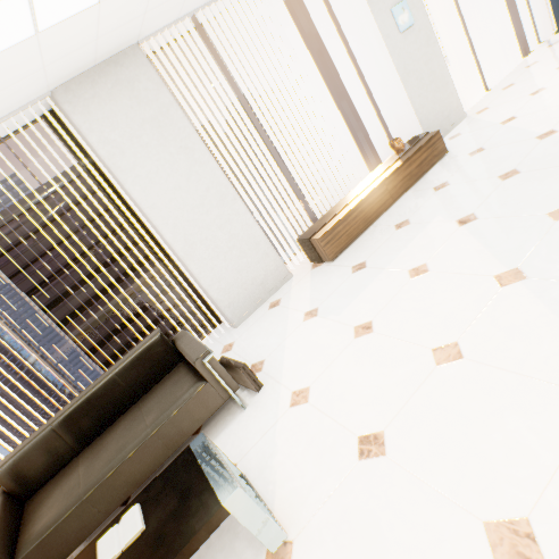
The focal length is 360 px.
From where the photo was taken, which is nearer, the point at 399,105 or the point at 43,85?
the point at 43,85

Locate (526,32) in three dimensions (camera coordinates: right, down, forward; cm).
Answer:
(467, -468, 729)

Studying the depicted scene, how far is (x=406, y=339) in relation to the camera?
262 centimetres

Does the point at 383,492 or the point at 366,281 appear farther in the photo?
the point at 366,281

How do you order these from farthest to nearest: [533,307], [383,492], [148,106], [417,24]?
[417,24] > [148,106] > [533,307] > [383,492]

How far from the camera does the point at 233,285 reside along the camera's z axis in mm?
4274

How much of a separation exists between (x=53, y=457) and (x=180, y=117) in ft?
11.2

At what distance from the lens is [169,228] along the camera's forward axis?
3.86 meters

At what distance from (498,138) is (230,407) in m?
4.43

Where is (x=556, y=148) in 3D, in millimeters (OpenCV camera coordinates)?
(2616, -1242, 3650)

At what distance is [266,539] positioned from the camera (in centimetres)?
183

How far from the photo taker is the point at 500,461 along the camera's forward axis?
1.67m

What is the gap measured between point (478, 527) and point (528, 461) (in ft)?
1.17

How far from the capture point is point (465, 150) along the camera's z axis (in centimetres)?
487

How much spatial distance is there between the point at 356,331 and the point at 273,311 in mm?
1327

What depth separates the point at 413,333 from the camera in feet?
8.63

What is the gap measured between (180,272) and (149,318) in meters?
58.1

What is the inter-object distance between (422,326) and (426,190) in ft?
8.10

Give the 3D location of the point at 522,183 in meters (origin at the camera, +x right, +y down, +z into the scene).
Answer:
(2.19, -0.87, 3.47)

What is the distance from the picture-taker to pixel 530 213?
3.04m

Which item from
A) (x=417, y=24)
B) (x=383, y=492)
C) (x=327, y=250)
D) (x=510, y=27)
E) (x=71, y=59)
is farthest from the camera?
(x=510, y=27)

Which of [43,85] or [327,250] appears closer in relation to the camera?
[43,85]

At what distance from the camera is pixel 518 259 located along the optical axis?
2.67m
